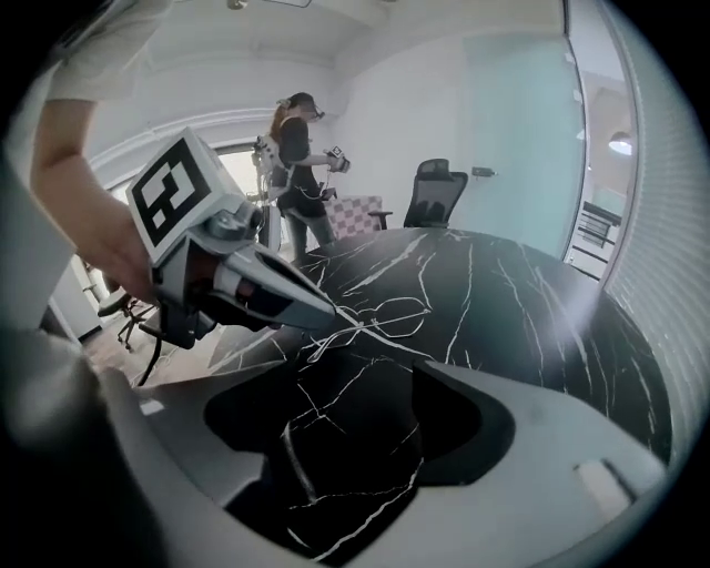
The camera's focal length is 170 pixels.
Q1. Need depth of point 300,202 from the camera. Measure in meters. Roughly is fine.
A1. Somewhere near 1.04m.

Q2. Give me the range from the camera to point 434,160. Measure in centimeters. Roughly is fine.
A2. Point 434,160 sits about 109cm away.

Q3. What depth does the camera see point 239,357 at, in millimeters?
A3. About 165mm.

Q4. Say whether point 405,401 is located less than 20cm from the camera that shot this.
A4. Yes

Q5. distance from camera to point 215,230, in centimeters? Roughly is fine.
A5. It's 10cm away.

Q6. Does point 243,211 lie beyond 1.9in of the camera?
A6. Yes

